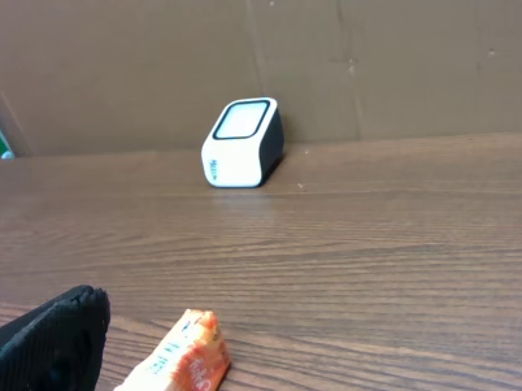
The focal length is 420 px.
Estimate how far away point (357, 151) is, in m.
0.617
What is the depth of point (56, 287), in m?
0.444
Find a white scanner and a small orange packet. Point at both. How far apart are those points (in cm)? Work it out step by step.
White scanner: pixel (242, 140), depth ≈ 56.3 cm
Small orange packet: pixel (190, 353), depth ≈ 27.2 cm
Gap across the image ≈ 15.0 cm
Depth gap = 56.3 − 27.2 = 29.1 cm
Distance = √(gap across the image² + depth gap²) = √(15.0² + 29.1²) = 32.7 cm
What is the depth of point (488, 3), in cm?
52.1
